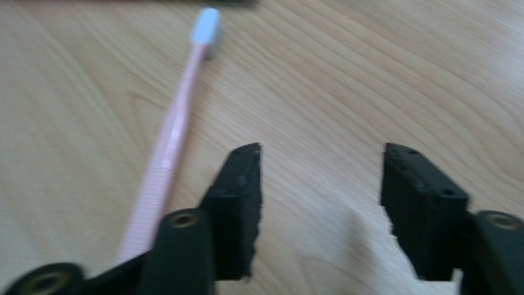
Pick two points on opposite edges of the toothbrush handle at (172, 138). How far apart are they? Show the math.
True size: about 1.3 cm
Edge pixels: (158, 134), (183, 142)
Apparent size = sqrt((183 - 158)^2 + (142 - 134)^2) = 26 px
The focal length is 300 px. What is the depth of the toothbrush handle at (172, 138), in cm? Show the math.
Depth = focal length * true size / apparent size = 300 * 1.3 / 26 = 15.0 cm
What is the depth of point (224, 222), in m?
0.073
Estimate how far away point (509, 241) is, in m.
0.061
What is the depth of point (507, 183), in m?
0.141
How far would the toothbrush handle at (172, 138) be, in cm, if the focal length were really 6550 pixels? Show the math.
Depth = focal length * true size / apparent size = 6550 * 1.3 / 26 = 327.5 cm
